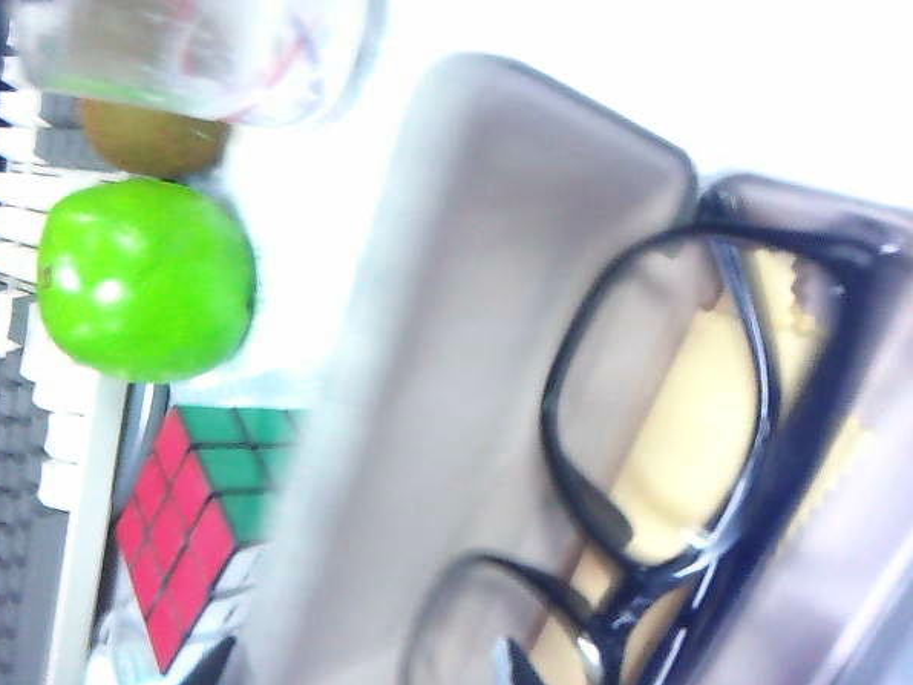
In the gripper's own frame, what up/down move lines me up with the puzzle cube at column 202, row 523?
4.9 cm down

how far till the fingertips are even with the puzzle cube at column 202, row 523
approx. 8.1 cm

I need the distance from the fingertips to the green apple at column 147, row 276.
approx. 18.8 cm

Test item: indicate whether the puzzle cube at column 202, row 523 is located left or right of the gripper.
left

